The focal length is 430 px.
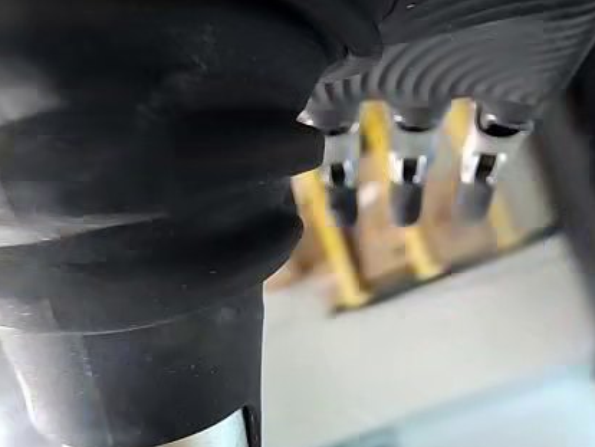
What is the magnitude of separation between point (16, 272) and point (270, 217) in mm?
35

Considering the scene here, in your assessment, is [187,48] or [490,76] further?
[490,76]

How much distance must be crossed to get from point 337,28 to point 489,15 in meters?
0.027

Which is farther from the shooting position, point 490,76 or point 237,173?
point 490,76

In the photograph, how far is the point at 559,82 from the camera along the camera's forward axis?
9.5 centimetres

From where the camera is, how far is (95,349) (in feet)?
0.241

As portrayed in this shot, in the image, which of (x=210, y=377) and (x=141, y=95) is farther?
(x=210, y=377)

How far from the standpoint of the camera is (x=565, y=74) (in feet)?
0.305

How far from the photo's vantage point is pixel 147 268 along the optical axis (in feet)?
0.207

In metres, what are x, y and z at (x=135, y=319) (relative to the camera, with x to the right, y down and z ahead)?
(-0.024, 0.014, 0.066)

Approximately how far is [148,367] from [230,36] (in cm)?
5.4

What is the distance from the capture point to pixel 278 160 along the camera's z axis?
0.220ft

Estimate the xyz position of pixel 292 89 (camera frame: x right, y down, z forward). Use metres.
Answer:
(0.000, -0.018, 0.063)

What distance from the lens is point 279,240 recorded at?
0.074 metres

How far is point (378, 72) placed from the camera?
0.307 ft

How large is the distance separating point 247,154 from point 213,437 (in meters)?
0.060

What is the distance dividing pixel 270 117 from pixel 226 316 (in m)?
0.034

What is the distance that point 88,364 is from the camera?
75mm

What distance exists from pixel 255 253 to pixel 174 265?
1.2 cm

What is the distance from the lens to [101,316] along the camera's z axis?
0.210 feet

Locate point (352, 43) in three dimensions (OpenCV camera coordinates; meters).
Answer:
(0.008, -0.026, 0.067)
